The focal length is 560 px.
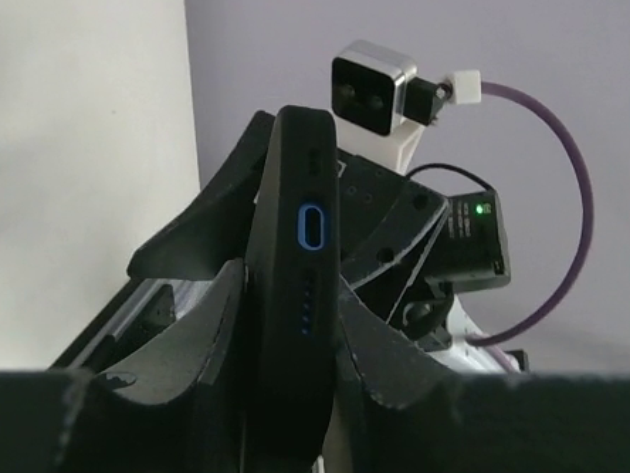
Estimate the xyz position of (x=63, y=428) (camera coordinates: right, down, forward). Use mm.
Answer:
(-17, 13, 38)

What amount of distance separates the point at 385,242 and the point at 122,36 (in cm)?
41.6

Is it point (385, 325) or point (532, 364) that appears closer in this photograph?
point (385, 325)

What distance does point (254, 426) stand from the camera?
0.098 meters

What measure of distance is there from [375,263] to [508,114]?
1.834 feet

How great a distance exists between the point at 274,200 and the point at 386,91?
7.84 inches

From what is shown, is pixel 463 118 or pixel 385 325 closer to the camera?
pixel 385 325

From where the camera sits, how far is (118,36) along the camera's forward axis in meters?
0.539

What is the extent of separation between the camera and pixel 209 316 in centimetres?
10.3

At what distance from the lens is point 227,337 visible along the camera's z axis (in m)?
0.094

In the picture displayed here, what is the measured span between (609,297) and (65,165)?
76.4 cm

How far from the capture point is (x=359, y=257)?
0.265m

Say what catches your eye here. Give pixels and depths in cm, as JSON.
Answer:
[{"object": "cased phone", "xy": [302, 270], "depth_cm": 10.2}]

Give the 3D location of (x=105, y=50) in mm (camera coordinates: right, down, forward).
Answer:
(-202, -179, 519)

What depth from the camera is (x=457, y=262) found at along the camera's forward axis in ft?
1.160

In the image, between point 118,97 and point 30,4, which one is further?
point 118,97

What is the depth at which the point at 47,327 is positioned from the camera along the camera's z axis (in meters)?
0.460

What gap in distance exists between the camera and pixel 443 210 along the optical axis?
280 millimetres
